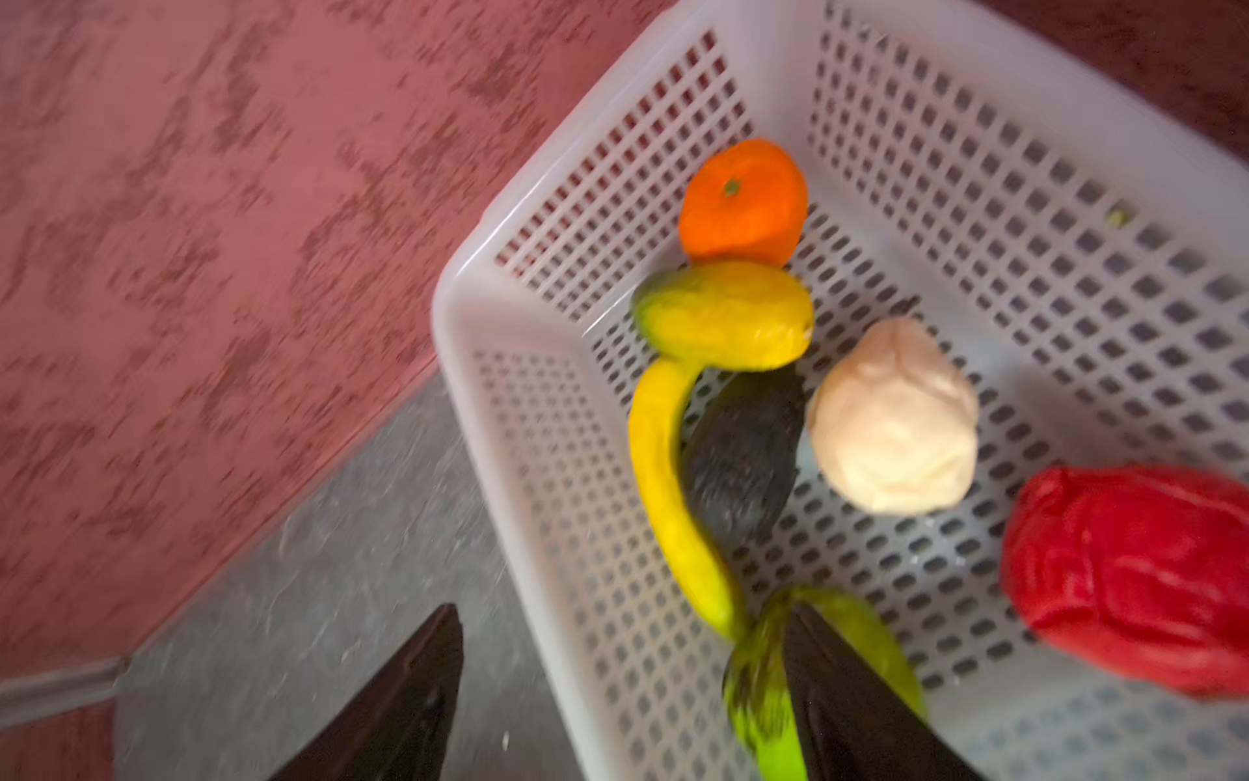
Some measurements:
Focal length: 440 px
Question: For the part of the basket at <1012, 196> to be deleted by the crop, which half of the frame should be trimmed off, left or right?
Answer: right

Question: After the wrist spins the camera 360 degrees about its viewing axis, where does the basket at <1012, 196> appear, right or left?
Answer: right

